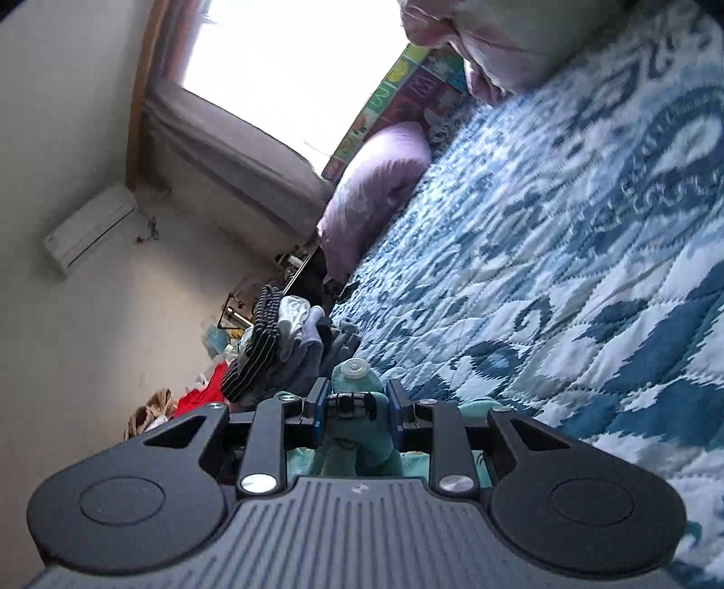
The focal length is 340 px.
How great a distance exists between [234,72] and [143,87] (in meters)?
0.690

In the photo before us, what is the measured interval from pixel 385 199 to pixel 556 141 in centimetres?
91.3

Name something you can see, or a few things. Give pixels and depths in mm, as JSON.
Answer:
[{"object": "lilac pillow", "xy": [376, 190], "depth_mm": 1199}, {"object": "teal garment", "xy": [358, 422], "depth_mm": 104}]

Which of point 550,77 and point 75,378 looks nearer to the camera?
point 550,77

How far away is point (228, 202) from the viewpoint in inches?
83.67

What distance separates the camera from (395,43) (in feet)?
4.040

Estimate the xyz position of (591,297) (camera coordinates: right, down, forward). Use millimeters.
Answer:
(145, -5, 173)

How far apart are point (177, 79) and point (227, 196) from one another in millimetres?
948

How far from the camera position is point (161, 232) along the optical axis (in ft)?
7.210

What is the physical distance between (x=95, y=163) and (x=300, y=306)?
2.295 meters

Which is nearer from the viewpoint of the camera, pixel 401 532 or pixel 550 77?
pixel 401 532

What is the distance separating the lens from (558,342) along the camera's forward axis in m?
0.181

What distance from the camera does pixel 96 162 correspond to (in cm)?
170.6

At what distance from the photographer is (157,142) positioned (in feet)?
6.352

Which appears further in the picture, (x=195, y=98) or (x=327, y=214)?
(x=195, y=98)

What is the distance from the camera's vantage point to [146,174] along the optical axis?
7.289 feet

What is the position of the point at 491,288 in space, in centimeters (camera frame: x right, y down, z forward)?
(12.5, -1.6, 29.8)

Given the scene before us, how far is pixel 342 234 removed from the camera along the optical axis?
1.359 meters
